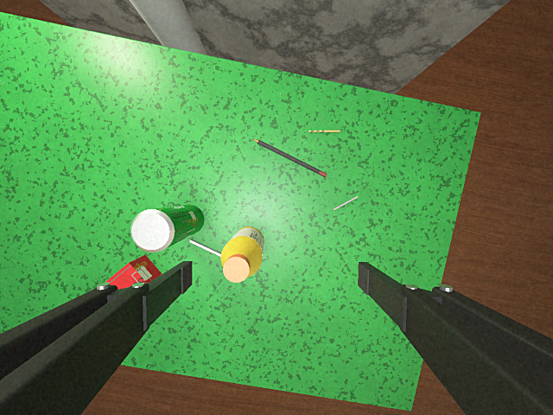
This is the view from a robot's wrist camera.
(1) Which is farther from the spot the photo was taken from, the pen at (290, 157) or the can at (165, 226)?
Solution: pen
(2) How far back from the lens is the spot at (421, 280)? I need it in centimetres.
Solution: 42
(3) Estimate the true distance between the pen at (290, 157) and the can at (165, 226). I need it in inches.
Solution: 9
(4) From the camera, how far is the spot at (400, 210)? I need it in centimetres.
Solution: 42
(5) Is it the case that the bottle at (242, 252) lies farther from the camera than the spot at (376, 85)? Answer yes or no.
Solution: no
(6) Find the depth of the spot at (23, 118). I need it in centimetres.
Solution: 39
